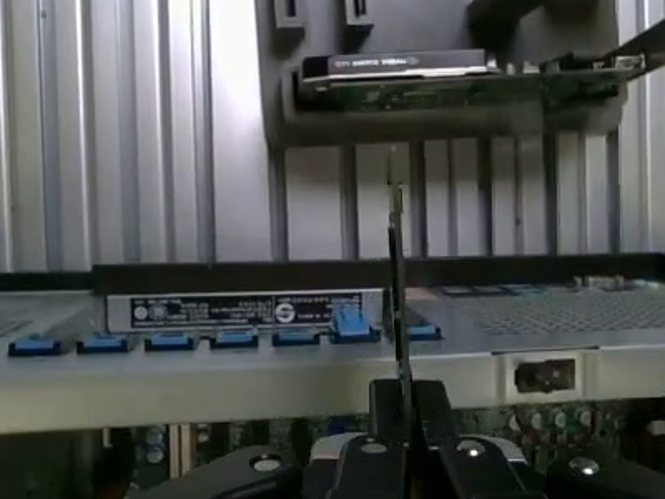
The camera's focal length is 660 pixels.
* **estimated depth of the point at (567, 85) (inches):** 11.9
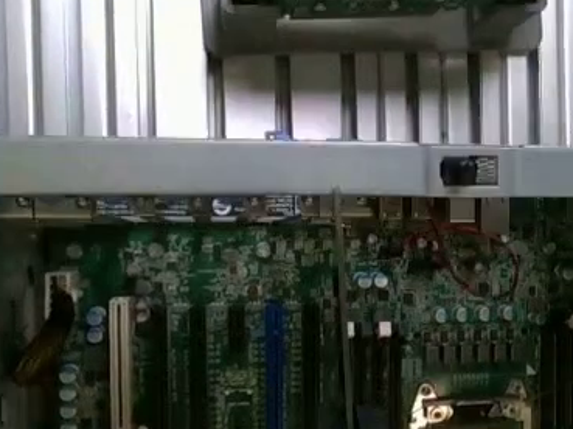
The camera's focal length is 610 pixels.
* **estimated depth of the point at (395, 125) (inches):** 14.8
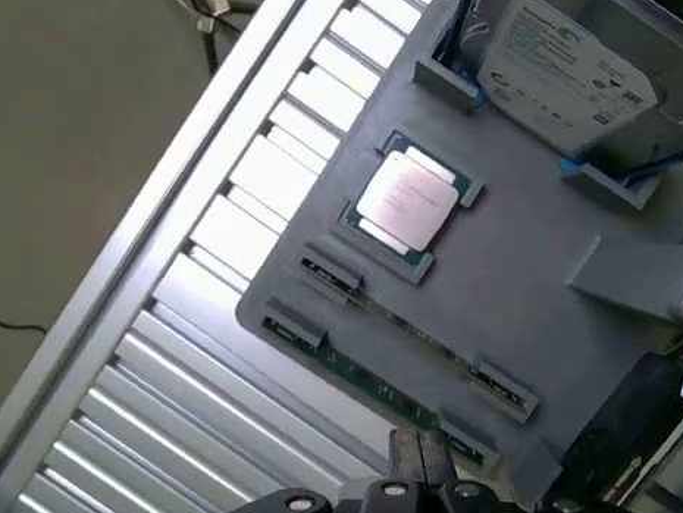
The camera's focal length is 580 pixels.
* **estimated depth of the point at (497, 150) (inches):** 12.0
